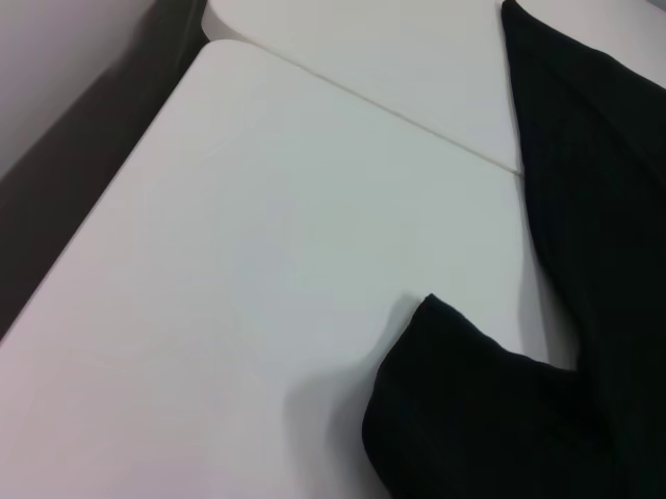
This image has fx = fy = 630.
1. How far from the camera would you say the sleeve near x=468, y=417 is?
25.7 cm
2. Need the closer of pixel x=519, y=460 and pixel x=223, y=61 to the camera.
Pixel x=519, y=460
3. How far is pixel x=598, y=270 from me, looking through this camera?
36.5 cm
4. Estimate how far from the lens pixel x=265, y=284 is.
25.9 cm
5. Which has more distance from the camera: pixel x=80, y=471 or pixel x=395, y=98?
Pixel x=395, y=98
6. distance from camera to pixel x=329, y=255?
28.6 cm
